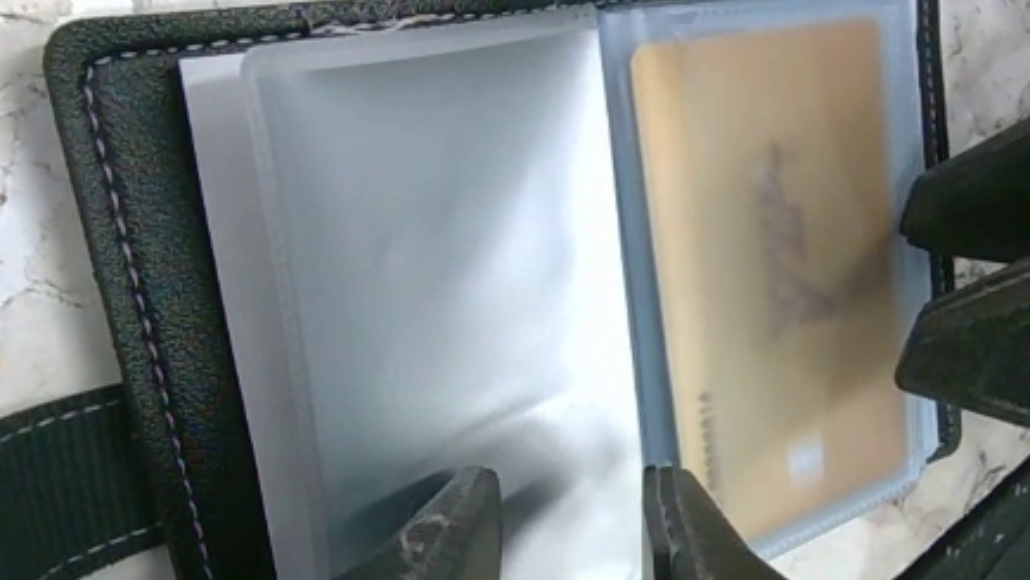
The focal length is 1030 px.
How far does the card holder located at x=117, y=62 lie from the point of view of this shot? I'd estimate 0.112 m.
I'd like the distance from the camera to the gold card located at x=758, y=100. 0.166 m or so.
